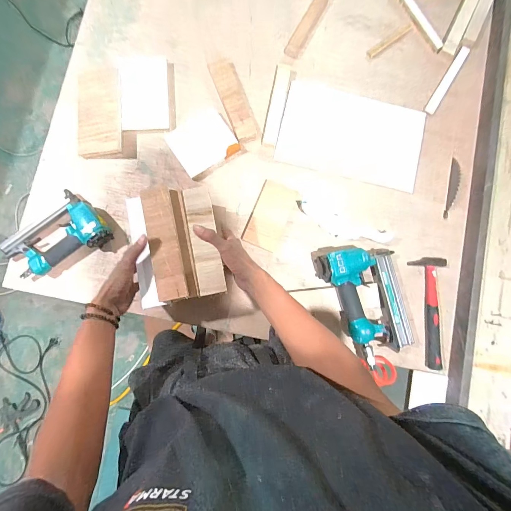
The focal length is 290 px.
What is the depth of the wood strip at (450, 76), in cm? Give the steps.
Endpoints: (467, 46), (427, 114)
Actual span ≈ 19.5 cm
Span in the image = √((467 - 427)² + (114 - 46)²) = 79 px
Depth = focal length · actual span / span in the image = 290 · 19.5 / 79 = 71.6 cm
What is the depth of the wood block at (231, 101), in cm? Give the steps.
Endpoints: (217, 60), (251, 141)
Actual span ≈ 20.2 cm
Span in the image = √((251 - 217)² + (141 - 60)²) = 88 px
Depth = focal length · actual span / span in the image = 290 · 20.2 / 88 = 66.6 cm
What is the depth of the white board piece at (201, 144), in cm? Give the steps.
Endpoints: (177, 160), (228, 126)
Actual span ≈ 14.0 cm
Span in the image = √((228 - 177)² + (160 - 126)²) = 61 px
Depth = focal length · actual span / span in the image = 290 · 14.0 / 61 = 66.6 cm
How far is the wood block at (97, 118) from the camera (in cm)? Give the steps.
Endpoints: (100, 67), (100, 158)
Actual span ≈ 20.1 cm
Span in the image = 158 - 67 = 91 px
Depth = focal length · actual span / span in the image = 290 · 20.1 / 91 = 64.1 cm
